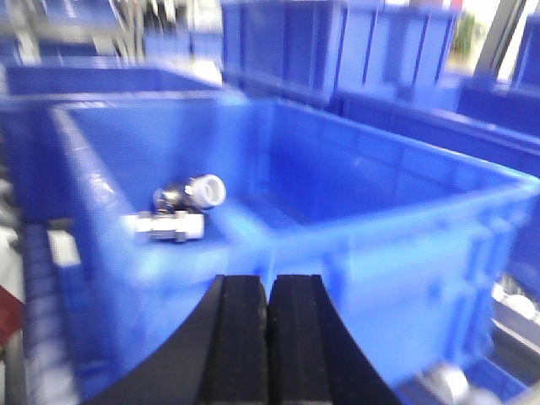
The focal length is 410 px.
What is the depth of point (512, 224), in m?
0.317
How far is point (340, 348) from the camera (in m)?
0.079
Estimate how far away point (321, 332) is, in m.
0.084
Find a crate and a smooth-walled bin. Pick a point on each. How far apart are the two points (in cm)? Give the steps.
Crate: at (302, 50), depth ≈ 74.4 cm
Smooth-walled bin: at (406, 224), depth ≈ 25.4 cm
Difference across the image ≈ 26.6 cm
Depth difference = 74.4 − 25.4 = 49.0 cm
Distance = √(difference across the image² + depth difference²) = √(26.6² + 49.0²) = 55.8 cm
